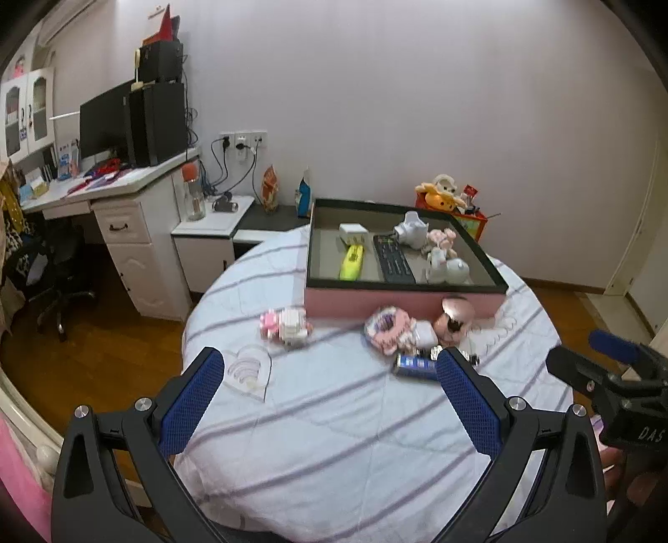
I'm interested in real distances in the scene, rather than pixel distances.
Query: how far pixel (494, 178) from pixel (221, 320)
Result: 148.5 cm
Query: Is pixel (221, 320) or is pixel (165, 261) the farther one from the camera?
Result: pixel (165, 261)
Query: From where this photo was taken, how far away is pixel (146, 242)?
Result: 83.7 cm
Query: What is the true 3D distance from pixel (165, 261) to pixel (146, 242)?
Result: 14.3 cm
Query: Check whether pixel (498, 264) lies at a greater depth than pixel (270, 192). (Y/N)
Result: N
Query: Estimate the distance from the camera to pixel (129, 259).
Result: 88.0 cm
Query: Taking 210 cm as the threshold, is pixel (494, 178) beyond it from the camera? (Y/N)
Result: N
